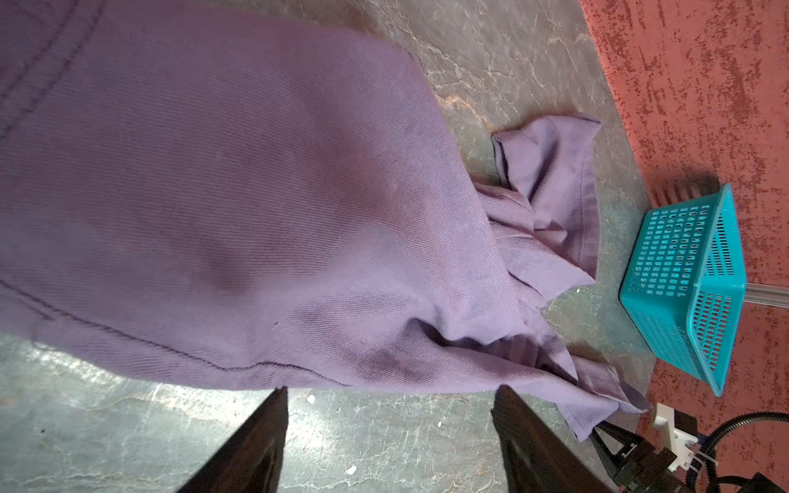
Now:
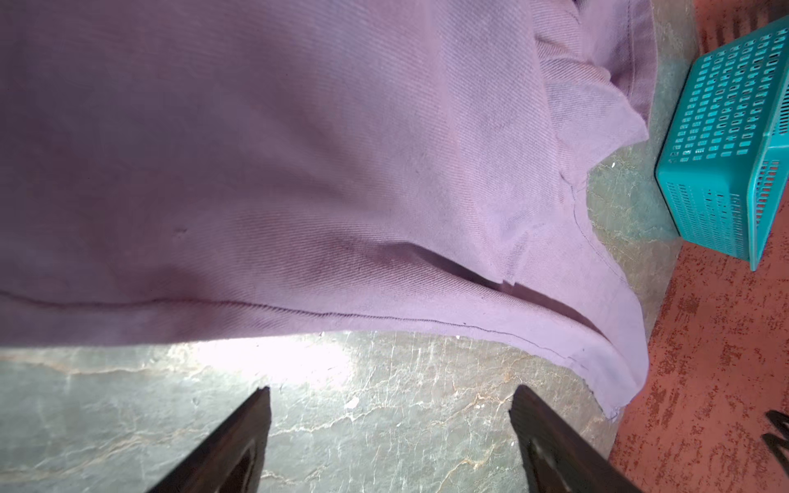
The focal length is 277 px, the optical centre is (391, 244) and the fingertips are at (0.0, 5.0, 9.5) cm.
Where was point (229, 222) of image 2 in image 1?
[302, 319]
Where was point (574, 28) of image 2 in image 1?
[525, 215]
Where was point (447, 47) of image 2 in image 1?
[443, 235]
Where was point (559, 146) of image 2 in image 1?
[521, 287]
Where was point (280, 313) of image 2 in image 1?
[319, 378]
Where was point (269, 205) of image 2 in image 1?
[326, 313]
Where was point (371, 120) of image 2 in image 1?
[394, 272]
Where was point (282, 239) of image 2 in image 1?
[330, 336]
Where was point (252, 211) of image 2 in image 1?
[316, 315]
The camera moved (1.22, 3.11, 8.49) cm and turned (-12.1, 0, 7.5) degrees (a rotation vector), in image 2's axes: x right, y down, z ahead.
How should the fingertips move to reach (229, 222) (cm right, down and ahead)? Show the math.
Same point in image 1: (302, 319)
Lens distortion: small
Without the rotation = (302, 319) rotated by (12.1, 0, -7.5) degrees = (312, 269)
Disparity in x = 312 − 229 = 83 px
Pixels from centre = 312 − 391 = -79 px
Depth = (focal length × move right − pixels from centre × move ahead) ÷ disparity = (277 × 1.22 − (-79) × 8.49) ÷ 83 = (337.94 − (-670.71)) ÷ 83 = 1008.65 ÷ 83 = 12.2 cm
Right of the camera = (x − centre x) × depth ÷ focal length = (229 − 391) × 12.2 ÷ 277 = -7.1 cm
Down from the camera = (y − centre y) × depth ÷ focal length = (222 − 244) × 12.2 ÷ 277 = -1.0 cm
From the fingertips = (right, down, depth) − fingertips = (-7.1, -1.0, 12.2) − (0.0, 5.0, 9.5) = (-7.1, -6.0, 2.7) cm
Between the fingers? no
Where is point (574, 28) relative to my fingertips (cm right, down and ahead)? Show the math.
Same point in image 1: (525, 215)
Lens distortion: small, but non-square pixels can throw off triangulation
Depth by eye ≈ 17.1 cm
Right of the camera ≈ 11.3 cm
Down from the camera ≈ -12.5 cm
From the fingertips = (right, down, depth) − fingertips = (11.3, -12.5, 17.1) − (0.0, 5.0, 9.5) = (11.3, -17.5, 7.6) cm
Between the fingers? no
